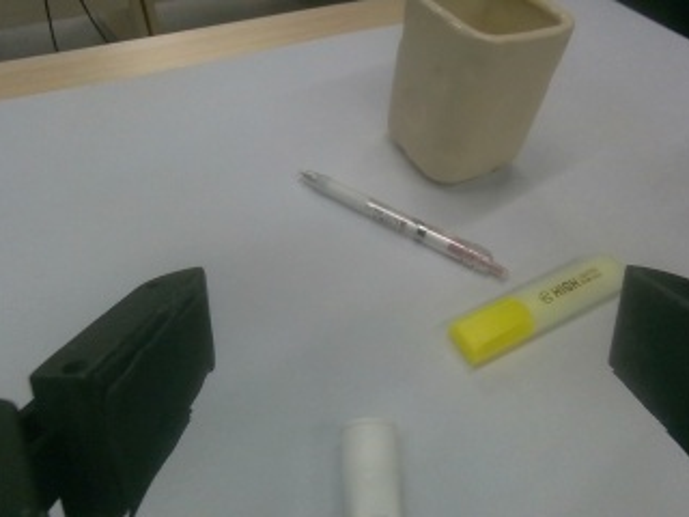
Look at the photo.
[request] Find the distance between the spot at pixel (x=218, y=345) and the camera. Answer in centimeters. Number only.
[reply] 23.9
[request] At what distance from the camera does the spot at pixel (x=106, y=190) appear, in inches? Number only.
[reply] 11.9
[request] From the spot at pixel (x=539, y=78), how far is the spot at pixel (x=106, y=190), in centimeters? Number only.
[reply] 27.6
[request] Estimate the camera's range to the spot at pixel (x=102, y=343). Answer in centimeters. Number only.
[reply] 6.5
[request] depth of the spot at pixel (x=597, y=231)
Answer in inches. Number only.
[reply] 12.2
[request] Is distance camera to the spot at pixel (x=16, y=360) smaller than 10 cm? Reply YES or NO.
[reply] NO
